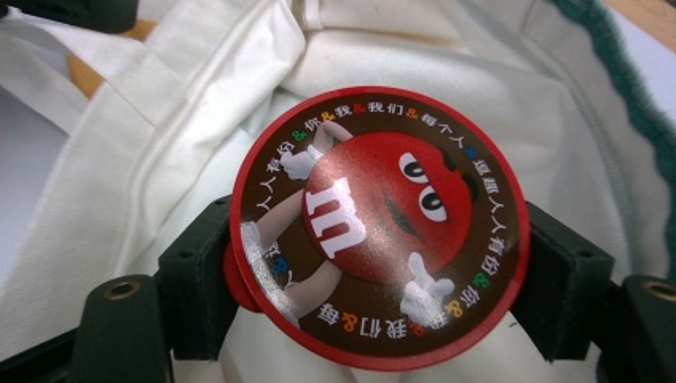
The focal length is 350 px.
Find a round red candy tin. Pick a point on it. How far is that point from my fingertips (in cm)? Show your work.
Where the fingertips would meet: pixel (364, 211), depth ≈ 11.2 cm
Round red candy tin: pixel (378, 256), depth ≈ 7.3 cm
Ahead = object depth - fingertip depth = 7.3 - 11.2 = -3.9 cm
Right of the fingertips ≈ 0.0 cm
Down from the fingertips ≈ 0.7 cm
Straight-line distance = √(ahead² + right² + down²) = √((-3.9)² + 0.0² + 0.7²) = 4.0 cm
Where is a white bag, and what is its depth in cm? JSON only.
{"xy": [520, 61], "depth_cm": 14.7}
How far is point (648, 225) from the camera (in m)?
0.103
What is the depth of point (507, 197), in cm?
7.9
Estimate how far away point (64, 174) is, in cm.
11.4
